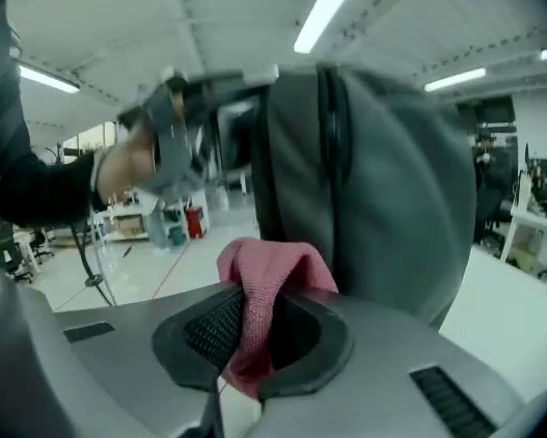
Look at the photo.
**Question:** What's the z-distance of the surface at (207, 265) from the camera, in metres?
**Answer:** Roughly 1.906 metres

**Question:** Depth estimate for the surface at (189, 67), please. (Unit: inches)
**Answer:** Roughly 64.2 inches

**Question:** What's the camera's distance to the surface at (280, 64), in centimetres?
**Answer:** Roughly 202.1 centimetres

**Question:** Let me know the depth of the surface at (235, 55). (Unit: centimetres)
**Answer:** Roughly 162.8 centimetres

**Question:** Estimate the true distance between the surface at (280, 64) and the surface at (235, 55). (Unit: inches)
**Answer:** Roughly 33.2 inches

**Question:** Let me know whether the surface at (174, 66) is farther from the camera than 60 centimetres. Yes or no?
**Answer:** Yes

